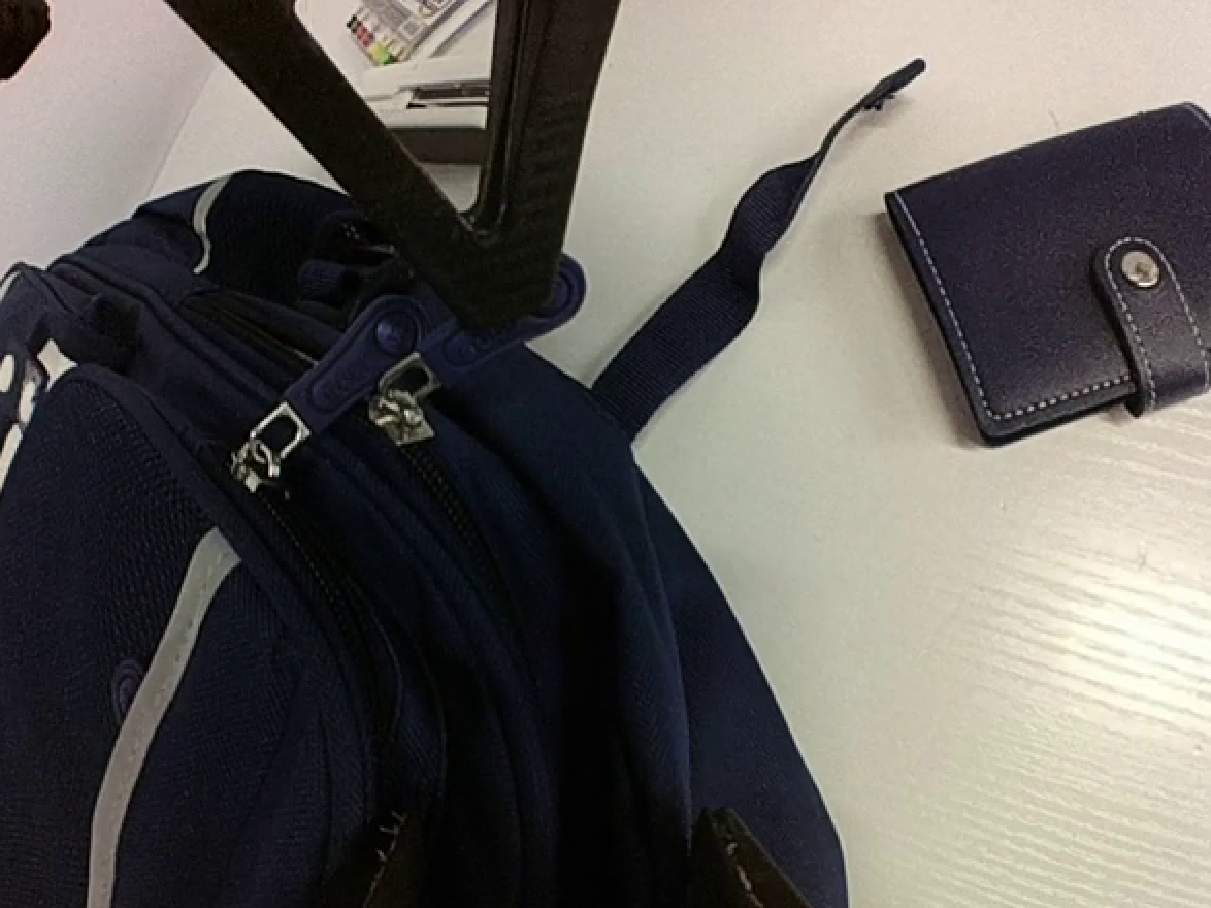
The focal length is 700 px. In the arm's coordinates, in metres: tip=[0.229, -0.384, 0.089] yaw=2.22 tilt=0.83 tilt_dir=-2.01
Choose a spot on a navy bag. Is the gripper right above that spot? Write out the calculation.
Navy bag: pixel (298, 570)
Going straight down, the gripper lands at: (622, 811)
Gap right in the image ≈ -0.045 m
Gap up in the image ≈ 0.040 m
Image right, in the arm's axes = (cos(yaw), sin(yaw)) = (cos(2.22), sin(2.22)) = (-0.605, 0.797)
Image up, in the arm's axes = (-sin(yaw), cos(yaw)) = (-0.797, -0.605)
Move = gap right * image right + gap up * image up = -0.045 * (-0.605, 0.797) + 0.040 * (-0.797, -0.605) = (-0.005, -0.060) m
New position = tip + move = (0.229, -0.384) + (-0.005, -0.060) = (0.224, -0.444) m
Length of the move = sqrt((-0.005)^2 + (-0.060)^2) = 0.060 m
Lined up (within 0.02 m)? 0.060 >= 0.02, so no
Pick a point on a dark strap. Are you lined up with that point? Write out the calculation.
Dark strap: pixel (700, 318)
Going straight down, the gripper lands at: (622, 811)
Gap right in the image ≈ 0.001 m
Gap up in the image ≈ 0.122 m
Image right, in the arm's axes = (cos(yaw), sin(yaw)) = (cos(2.22), sin(2.22)) = (-0.605, 0.797)
Image up, in the arm's axes = (-sin(yaw), cos(yaw)) = (-0.797, -0.605)
Move = gap right * image right + gap up * image up = 0.001 * (-0.605, 0.797) + 0.122 * (-0.797, -0.605) = (-0.098, -0.073) m
New position = tip + move = (0.229, -0.384) + (-0.098, -0.073) = (0.131, -0.457) m
Length of the move = sqrt((-0.098)^2 + (-0.073)^2) = 0.122 m
Lined up (within 0.02 m)? 0.122 >= 0.02, so no
